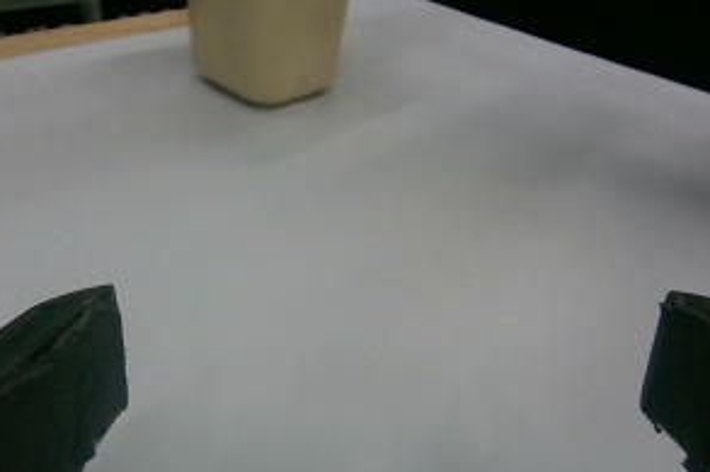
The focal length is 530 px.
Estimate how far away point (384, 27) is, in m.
0.52
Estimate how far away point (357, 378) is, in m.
0.19
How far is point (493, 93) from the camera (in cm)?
42.4
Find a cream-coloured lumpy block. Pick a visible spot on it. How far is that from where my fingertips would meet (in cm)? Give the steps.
Where the fingertips would meet: at (379, 323), depth: about 11.4 cm
Cream-coloured lumpy block: at (265, 39), depth: about 31.5 cm
Forward = object depth - fingertip depth = 31.5 - 11.4 = 20.1 cm
Right of the fingertips: about -5.1 cm
Down from the fingertips: about -15.7 cm
Straight-line distance = sqrt(forward^2 + right^2 + down^2) = sqrt(20.1^2 + (-5.1)^2 + (-15.7)^2) = 26.0 cm
